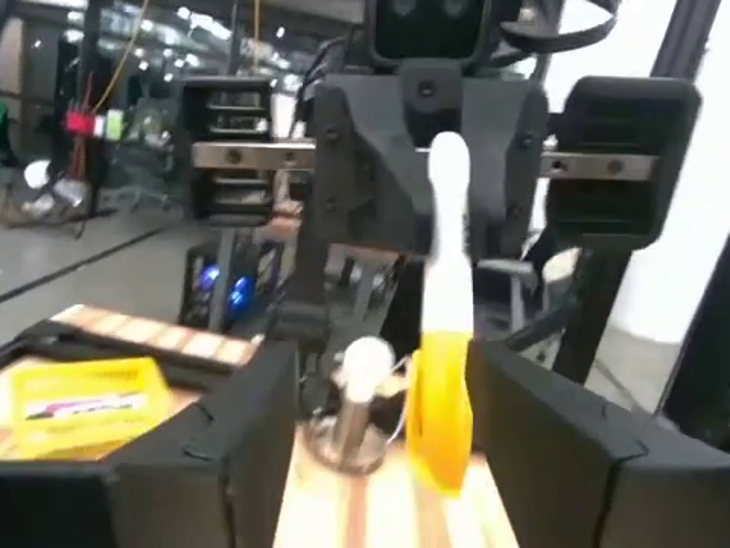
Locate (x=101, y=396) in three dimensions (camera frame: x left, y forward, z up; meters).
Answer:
(0.315, 0.569, -0.146)

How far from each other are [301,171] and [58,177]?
453.4 cm

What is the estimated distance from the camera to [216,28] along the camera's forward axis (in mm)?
4249

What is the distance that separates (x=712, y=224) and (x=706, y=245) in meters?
0.140

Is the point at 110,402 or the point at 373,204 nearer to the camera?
the point at 373,204

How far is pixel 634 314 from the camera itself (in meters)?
3.674

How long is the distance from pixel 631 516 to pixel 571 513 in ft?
0.044

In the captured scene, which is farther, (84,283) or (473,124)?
(84,283)

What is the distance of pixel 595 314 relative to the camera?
0.610 meters

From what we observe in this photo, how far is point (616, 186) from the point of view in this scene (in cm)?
19.9

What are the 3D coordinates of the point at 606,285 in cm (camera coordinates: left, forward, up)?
(-28.6, 59.8, -1.4)

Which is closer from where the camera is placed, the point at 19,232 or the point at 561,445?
the point at 561,445

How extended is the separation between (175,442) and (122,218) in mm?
5254

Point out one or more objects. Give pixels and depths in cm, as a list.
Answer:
- yellow marker [443, 350]: 11.4 cm

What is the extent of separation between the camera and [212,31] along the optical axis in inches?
167.35

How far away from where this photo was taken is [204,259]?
256.7 cm

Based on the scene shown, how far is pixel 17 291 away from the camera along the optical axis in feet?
9.191

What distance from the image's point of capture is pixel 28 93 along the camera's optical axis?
4.425 metres
